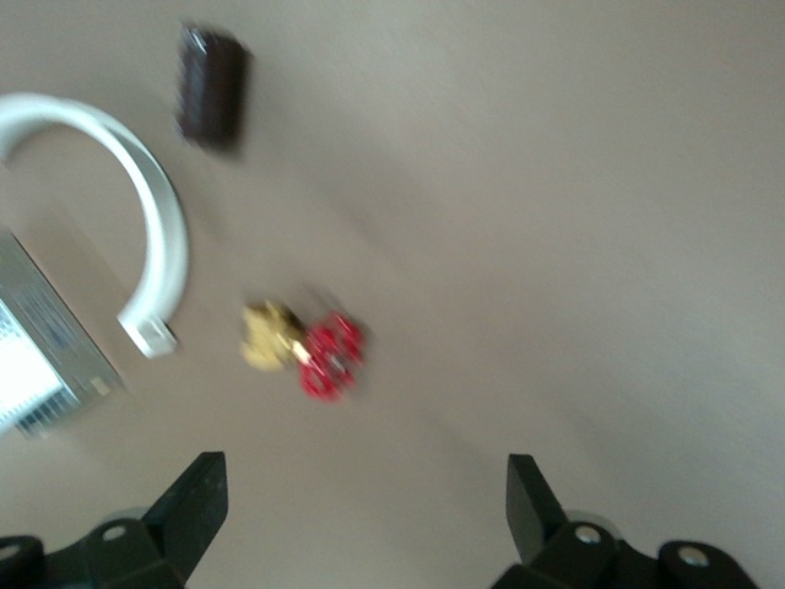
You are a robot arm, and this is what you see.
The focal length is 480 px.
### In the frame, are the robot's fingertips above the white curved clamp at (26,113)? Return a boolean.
false

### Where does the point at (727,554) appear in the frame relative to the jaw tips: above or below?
below

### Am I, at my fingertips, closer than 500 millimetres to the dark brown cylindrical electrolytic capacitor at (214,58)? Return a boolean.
true

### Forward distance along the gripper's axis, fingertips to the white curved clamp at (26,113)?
147 millimetres

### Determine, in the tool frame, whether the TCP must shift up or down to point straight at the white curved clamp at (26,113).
up

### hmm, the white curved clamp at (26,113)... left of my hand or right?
left

